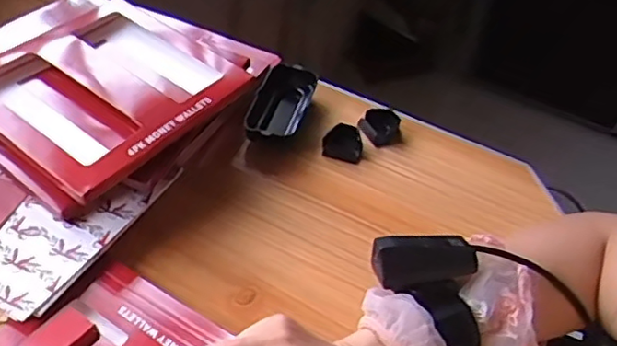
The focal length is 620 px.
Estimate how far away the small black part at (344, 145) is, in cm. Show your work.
Opposite edges: (321, 143), (363, 143)
Actual size: about 4.1 cm
Size in pixels = 363 - 321 = 42 px
Depth = focal length * actual size / size in pixels = 620 * 4.1 / 42 = 60.5 cm
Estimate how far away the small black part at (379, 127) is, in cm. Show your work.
Opposite edges: (357, 125), (399, 125)
Actual size: about 4.3 cm
Size in pixels = 399 - 357 = 42 px
Depth = focal length * actual size / size in pixels = 620 * 4.3 / 42 = 63.5 cm
